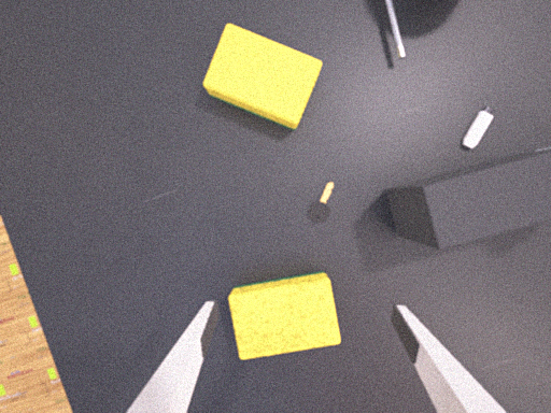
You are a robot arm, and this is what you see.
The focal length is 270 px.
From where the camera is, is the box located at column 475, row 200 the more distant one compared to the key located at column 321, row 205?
No
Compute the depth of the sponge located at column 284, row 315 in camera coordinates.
24.6 centimetres
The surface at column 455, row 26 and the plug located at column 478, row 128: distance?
10.3 centimetres
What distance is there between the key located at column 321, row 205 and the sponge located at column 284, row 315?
11.0 centimetres
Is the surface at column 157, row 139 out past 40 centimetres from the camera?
No
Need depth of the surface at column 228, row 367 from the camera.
27.8 centimetres
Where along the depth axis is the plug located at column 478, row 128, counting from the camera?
25.8 centimetres
